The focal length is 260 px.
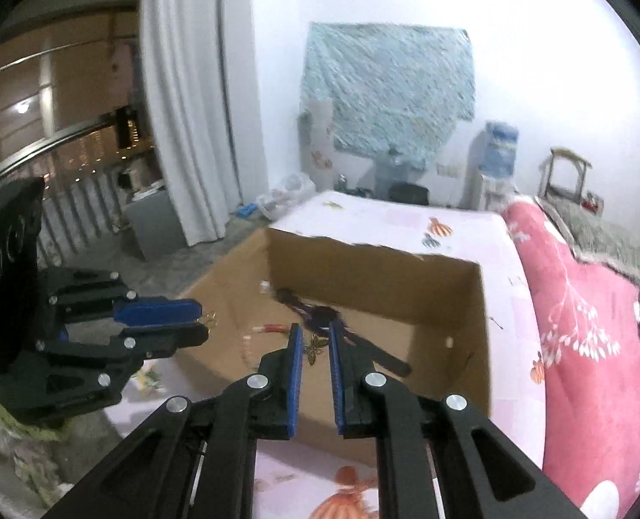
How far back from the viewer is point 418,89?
5.033ft

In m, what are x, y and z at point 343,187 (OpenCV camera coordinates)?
(0.192, -0.583, 2.076)

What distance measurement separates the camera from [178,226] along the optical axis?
145.5 centimetres

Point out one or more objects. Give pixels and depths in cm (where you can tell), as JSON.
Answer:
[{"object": "pink cover", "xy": [582, 318]}, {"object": "open cardboard box", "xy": [437, 334], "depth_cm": 32.9}, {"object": "smaller dark-gold butterfly earring", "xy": [313, 348], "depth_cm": 32.5}, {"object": "dark wristwatch", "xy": [329, 315]}, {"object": "white curtain", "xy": [187, 111], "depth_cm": 114.3}]

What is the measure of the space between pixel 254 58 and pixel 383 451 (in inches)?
75.45

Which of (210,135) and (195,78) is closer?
(195,78)

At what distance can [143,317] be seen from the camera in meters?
0.139

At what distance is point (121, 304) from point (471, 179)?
2.144 metres

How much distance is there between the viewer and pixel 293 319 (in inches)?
14.75

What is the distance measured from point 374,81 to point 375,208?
5.056 ft

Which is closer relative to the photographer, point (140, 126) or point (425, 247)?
point (425, 247)

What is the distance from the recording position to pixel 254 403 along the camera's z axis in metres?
0.073

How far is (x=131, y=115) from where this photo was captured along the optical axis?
1.510 m

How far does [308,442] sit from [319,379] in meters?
0.084

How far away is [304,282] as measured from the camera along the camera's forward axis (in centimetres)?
40.2

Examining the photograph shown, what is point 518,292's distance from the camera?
0.362 meters

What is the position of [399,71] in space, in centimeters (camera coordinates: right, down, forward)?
(59.1, -138.1, 150.7)

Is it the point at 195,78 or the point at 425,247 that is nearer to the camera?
the point at 425,247
